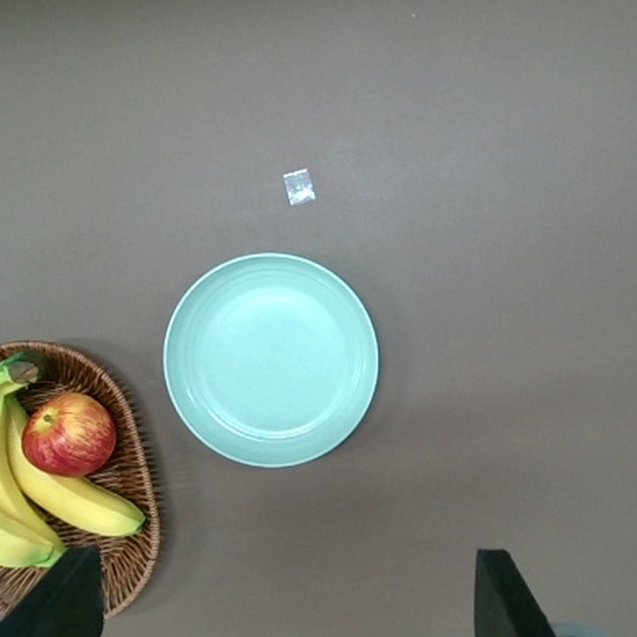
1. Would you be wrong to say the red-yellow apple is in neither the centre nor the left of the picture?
yes
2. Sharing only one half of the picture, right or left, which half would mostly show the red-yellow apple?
left
